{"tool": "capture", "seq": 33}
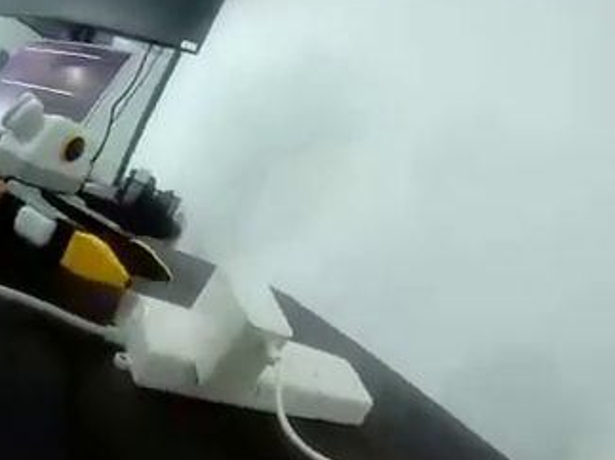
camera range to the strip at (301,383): 26.8 centimetres
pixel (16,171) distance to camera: 25.6 centimetres
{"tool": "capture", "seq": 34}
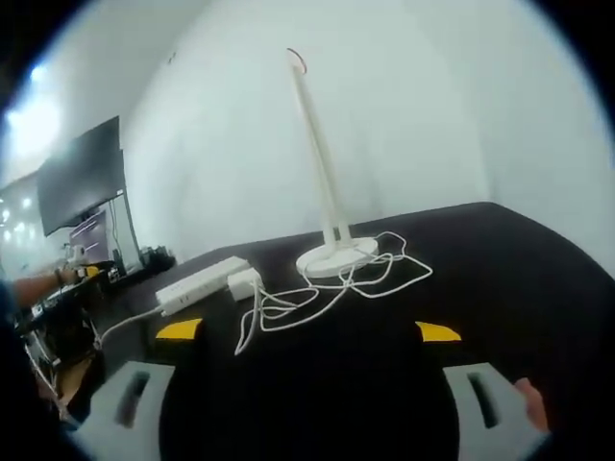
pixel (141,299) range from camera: 38.2 centimetres
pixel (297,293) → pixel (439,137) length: 56.9 centimetres
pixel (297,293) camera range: 26.5 centimetres
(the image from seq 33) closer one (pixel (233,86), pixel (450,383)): pixel (450,383)
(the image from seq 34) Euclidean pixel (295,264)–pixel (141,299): 43.5 centimetres
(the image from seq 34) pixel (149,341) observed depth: 18.5 centimetres
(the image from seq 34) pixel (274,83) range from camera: 62.9 centimetres
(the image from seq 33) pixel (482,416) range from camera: 54.2 centimetres
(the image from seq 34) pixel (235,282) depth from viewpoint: 28.4 centimetres
